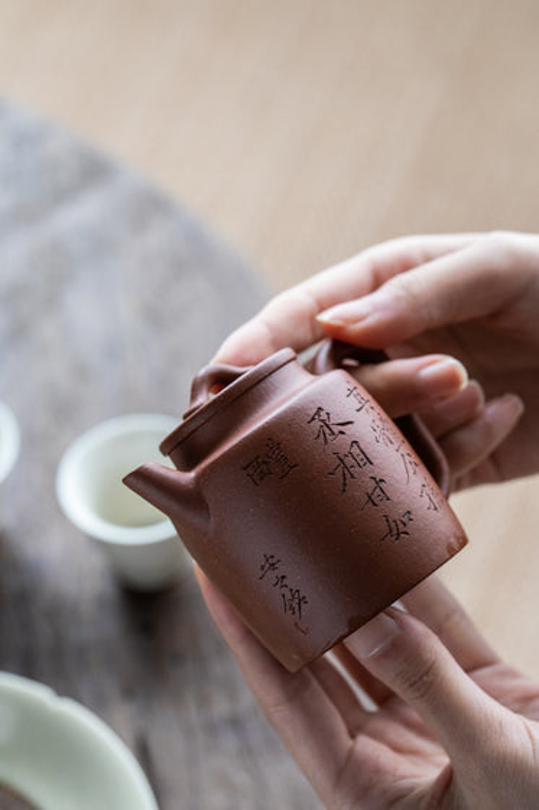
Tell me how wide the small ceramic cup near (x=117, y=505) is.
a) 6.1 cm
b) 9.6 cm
a
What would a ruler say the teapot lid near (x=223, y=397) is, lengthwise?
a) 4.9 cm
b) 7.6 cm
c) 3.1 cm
a
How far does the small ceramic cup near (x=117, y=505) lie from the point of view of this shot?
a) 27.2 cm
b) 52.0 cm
b
